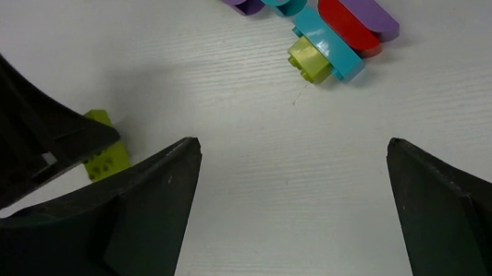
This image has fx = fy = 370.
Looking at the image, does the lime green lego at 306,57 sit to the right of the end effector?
yes
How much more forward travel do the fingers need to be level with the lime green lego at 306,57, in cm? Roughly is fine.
roughly 13 centimetres
